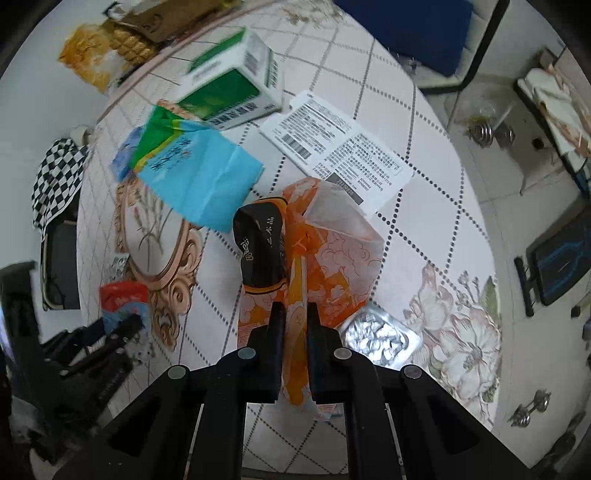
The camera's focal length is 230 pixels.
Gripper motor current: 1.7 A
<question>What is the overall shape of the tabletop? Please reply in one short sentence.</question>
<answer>The tabletop is rounded.</answer>
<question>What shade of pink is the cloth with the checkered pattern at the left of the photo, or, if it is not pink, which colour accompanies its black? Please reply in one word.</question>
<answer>White</answer>
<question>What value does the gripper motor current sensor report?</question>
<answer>1.7 A</answer>
<question>Can you tell me which is farther away, the orange wrapper at pixel x=296, y=295 or the spot at pixel x=460, y=275?</question>
<answer>The spot at pixel x=460, y=275</answer>
<question>How far from the camera would you say the green box at pixel x=233, y=85 is? (Unit: inches)</question>
<answer>About 6.1 inches</answer>
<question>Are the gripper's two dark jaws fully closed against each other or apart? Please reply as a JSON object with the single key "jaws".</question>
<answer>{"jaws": "apart"}</answer>
